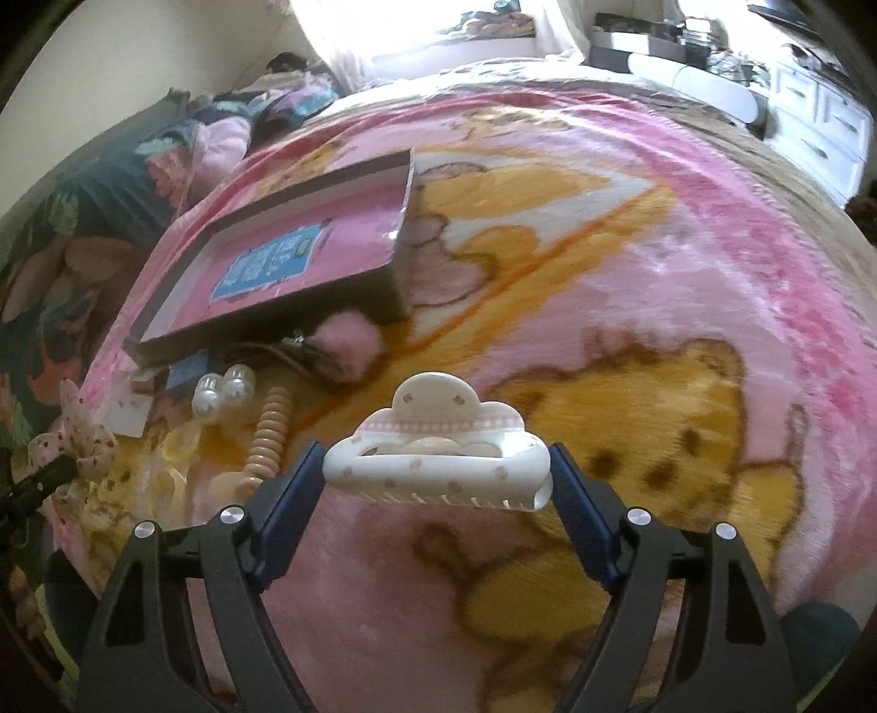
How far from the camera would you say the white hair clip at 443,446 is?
Depth: 10.1 centimetres.
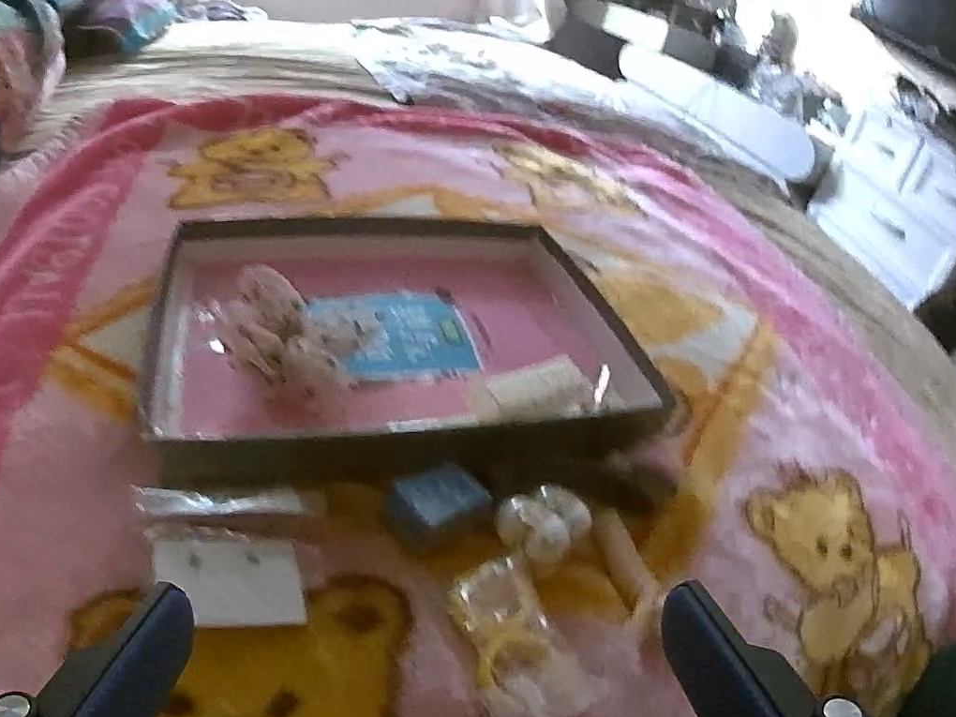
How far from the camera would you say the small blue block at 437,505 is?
Depth: 26.4 centimetres.
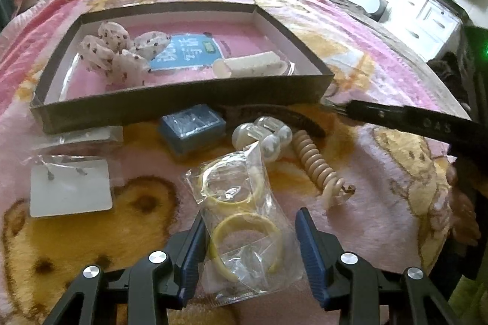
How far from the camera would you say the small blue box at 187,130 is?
Depth: 15.5 centimetres.
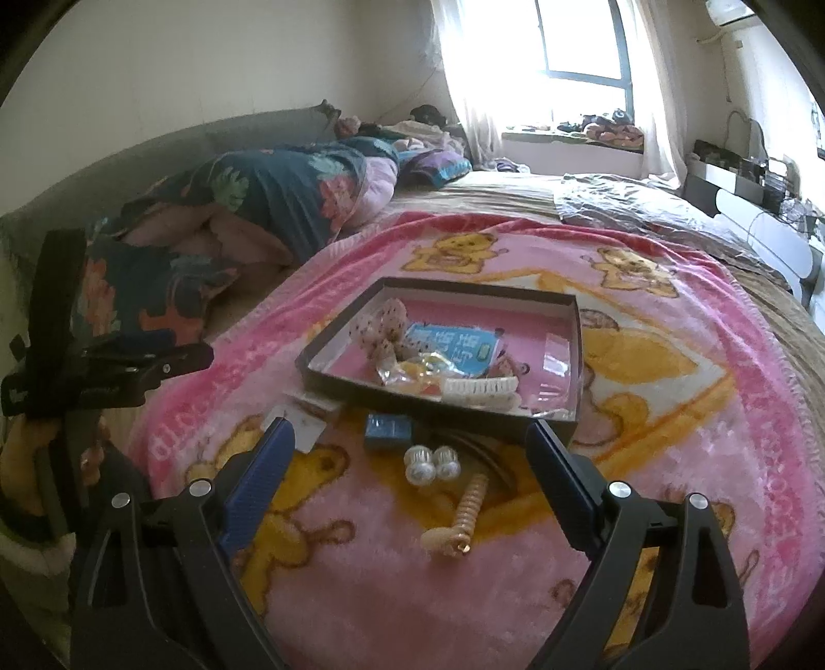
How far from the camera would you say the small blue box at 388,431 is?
Depth: 27.2 centimetres.
